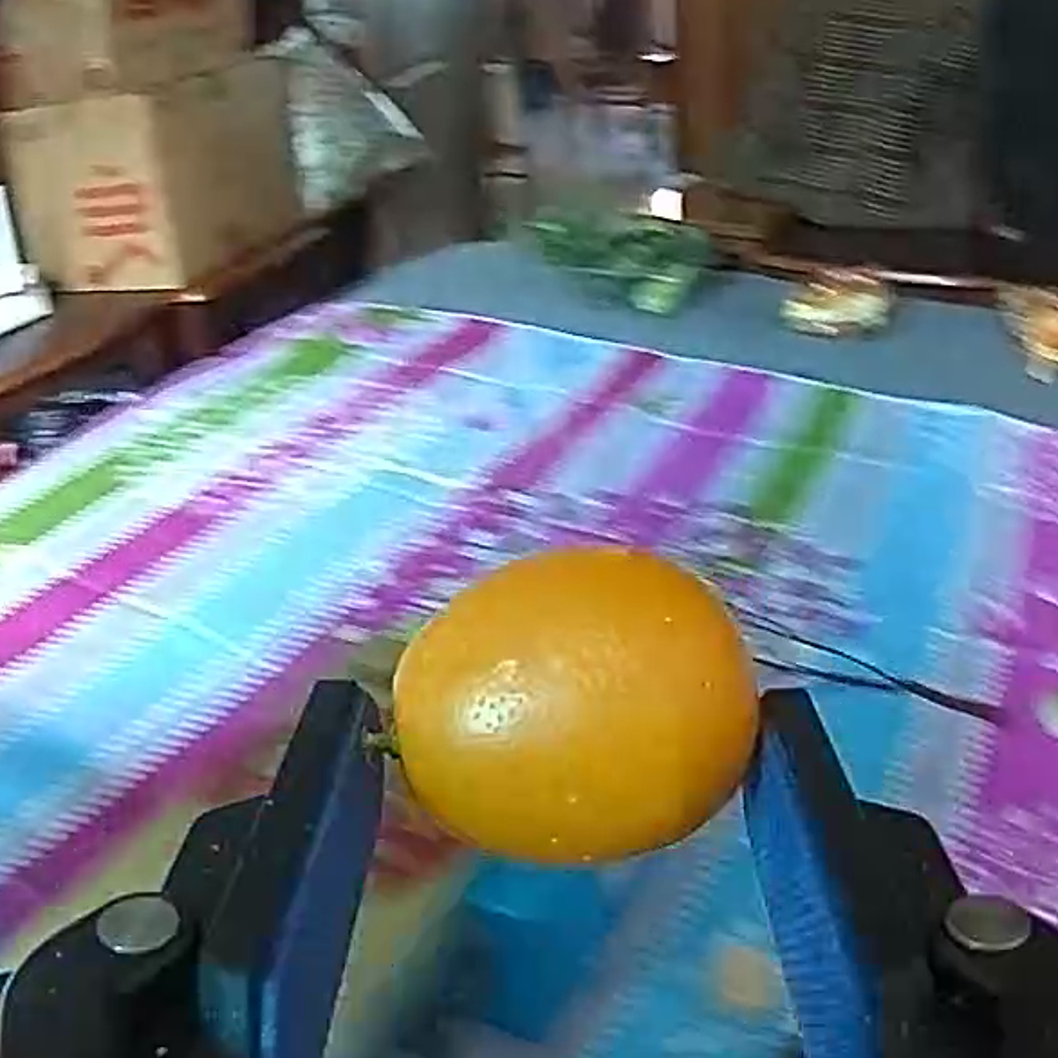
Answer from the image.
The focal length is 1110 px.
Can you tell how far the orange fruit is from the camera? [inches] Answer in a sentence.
It's 4 inches away.
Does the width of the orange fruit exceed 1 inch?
yes
